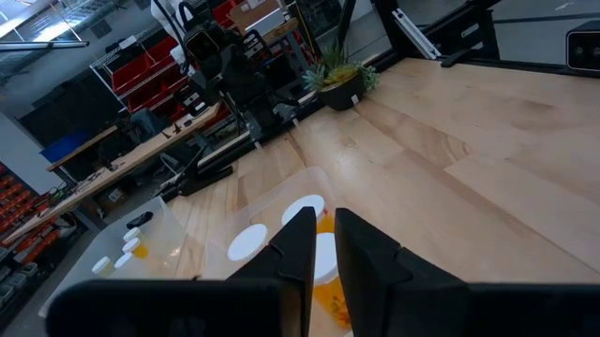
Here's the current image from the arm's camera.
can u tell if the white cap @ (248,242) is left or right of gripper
left
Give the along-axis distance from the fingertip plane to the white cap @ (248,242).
15cm
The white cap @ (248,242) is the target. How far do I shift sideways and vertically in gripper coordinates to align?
left 6cm, down 11cm
